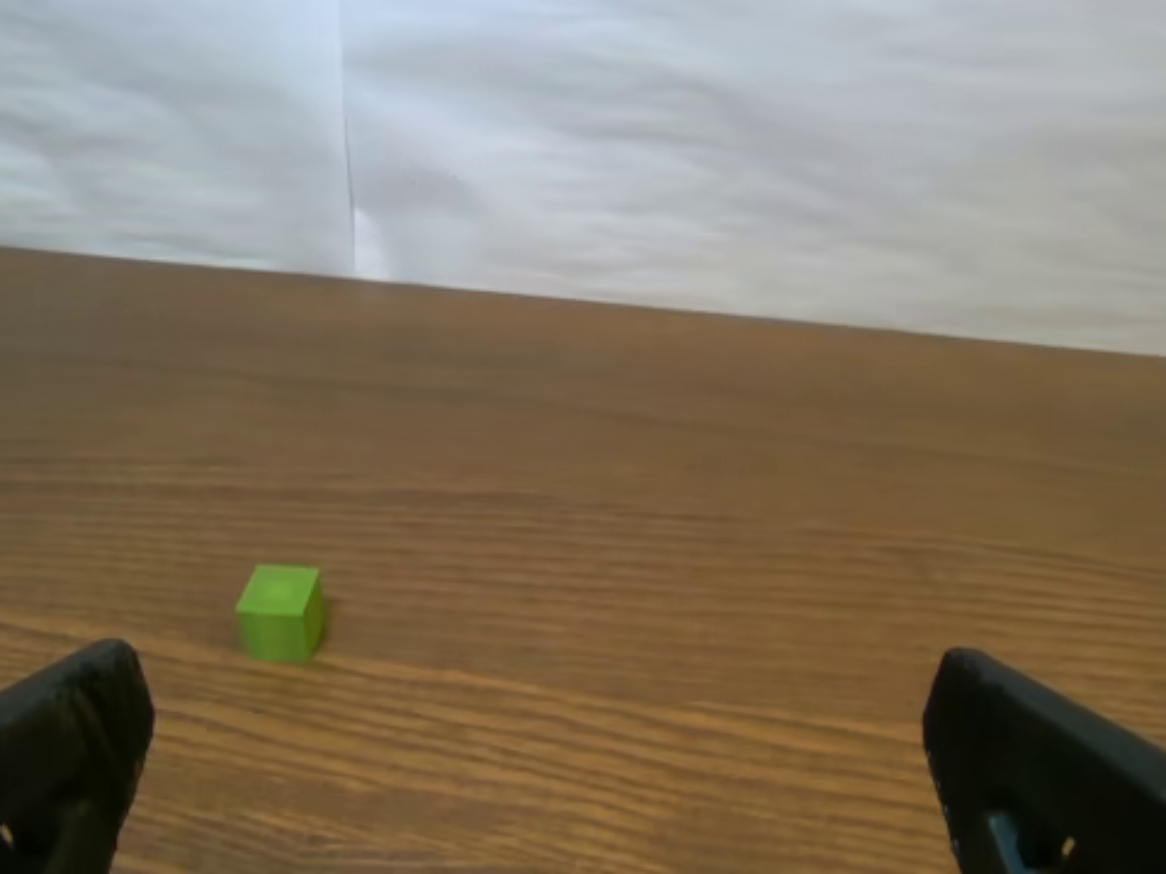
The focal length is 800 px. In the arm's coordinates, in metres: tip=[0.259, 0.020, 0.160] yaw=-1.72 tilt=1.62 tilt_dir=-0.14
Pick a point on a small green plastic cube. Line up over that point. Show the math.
Small green plastic cube: pixel (280, 608)
Spot straight below the gripper: below the image
Gap right in the image ≈ -0.104 m
Gap up in the image ≈ 0.152 m
Image right, in the arm's axes = (cos(yaw), sin(yaw)) = (cos(-1.72), sin(-1.72)) = (-0.149, -0.989)
Image up, in the arm's axes = (-sin(yaw), cos(yaw)) = (0.989, -0.149)
Move = gap right * image right + gap up * image up = -0.104 * (-0.149, -0.989) + 0.152 * (0.989, -0.149) = (0.166, 0.080) m
Target = tip + move = (0.259, 0.020) + (0.166, 0.080) = (0.425, 0.100) m
Length of the move = sqrt(0.166^2 + 0.080^2) = 0.184 m
Lined up before moving (within 0.02 m)? 0.184 >= 0.02, so no
